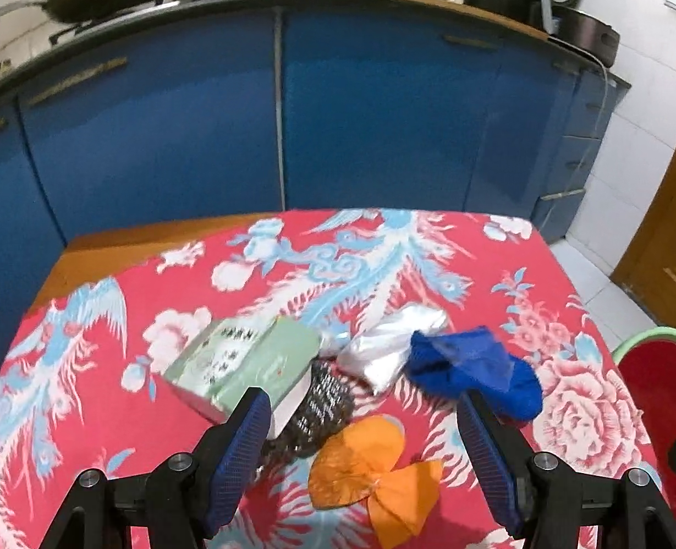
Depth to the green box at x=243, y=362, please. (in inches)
5.8 inches
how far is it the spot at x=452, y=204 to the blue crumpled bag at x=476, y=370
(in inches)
27.2 inches
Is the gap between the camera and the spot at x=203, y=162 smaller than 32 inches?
yes
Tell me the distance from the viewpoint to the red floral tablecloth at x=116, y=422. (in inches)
7.1 inches
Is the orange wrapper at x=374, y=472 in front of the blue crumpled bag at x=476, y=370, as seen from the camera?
yes
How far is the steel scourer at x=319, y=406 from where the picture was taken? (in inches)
6.3 inches
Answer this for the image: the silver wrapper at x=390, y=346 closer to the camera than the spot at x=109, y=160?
yes
